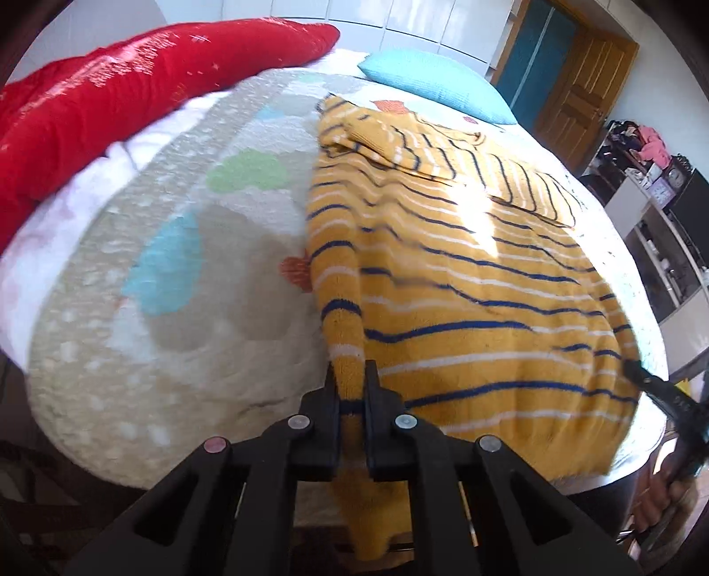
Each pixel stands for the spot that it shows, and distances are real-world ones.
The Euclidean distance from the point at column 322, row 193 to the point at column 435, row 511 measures 8.2 inches.
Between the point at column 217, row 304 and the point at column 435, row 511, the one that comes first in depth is the point at column 435, row 511.
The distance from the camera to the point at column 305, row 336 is 6.0 inches.
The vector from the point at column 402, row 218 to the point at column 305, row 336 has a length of 5.0 inches.
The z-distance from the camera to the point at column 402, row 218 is 8.4 inches.
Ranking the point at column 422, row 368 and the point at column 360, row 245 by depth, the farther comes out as the point at column 360, row 245.
